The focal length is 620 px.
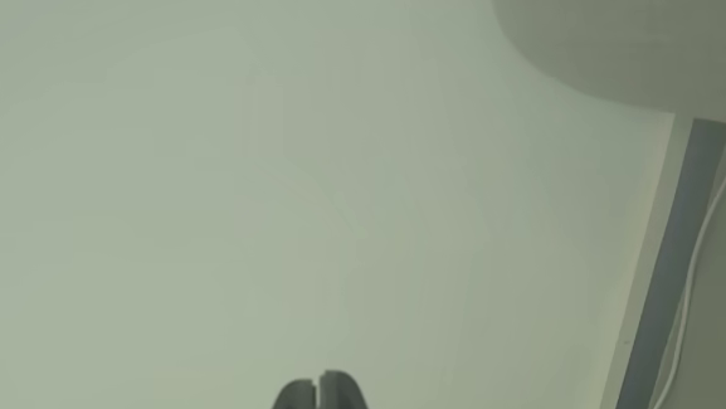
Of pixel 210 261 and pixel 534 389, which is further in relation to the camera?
pixel 534 389

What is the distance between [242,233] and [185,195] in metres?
0.071

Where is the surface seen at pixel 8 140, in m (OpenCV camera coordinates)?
(-0.349, -0.064, 0.606)

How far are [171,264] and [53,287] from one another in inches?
5.18

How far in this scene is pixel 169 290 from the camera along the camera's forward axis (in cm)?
67.6

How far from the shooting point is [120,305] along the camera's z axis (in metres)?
0.668

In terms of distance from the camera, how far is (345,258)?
70.7 centimetres

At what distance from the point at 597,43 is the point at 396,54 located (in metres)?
0.329

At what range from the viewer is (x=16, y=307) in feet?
2.117

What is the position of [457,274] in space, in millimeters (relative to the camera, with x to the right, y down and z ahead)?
(110, 83, 738)

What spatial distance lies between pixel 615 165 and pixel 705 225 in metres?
0.136

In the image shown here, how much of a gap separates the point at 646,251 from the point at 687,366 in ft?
0.508

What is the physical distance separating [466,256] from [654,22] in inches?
18.21

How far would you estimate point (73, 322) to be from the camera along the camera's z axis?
26.07 inches

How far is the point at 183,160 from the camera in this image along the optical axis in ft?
2.116

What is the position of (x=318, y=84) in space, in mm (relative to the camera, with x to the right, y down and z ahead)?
(-46, -116, 654)

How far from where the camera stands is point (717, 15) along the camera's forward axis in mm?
251

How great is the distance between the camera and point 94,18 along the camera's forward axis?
59.8 centimetres

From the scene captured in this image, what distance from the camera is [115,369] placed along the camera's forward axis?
2.249 ft

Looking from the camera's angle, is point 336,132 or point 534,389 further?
point 534,389
